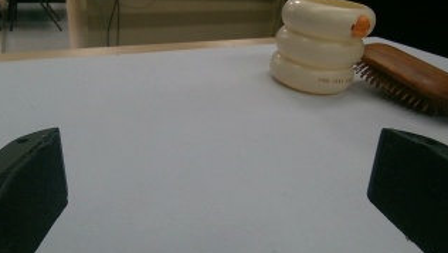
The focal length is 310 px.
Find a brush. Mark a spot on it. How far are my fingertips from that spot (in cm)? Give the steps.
Where the fingertips would meet: at (212, 151), depth ≈ 11.2 cm
Brush: at (413, 76), depth ≈ 34.3 cm
Forward = object depth − fingertip depth = 34.3 − 11.2 = 23.1 cm
Right of the fingertips ≈ 24.9 cm
Down from the fingertips ≈ -7.0 cm
Distance = √(forward² + right² + down²) = √(23.1² + 24.9² + (-7.0)²) = 34.7 cm
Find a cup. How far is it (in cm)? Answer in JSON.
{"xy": [318, 43], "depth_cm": 33.1}
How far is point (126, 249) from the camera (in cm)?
16.2
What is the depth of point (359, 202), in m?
0.210
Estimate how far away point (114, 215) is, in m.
0.181
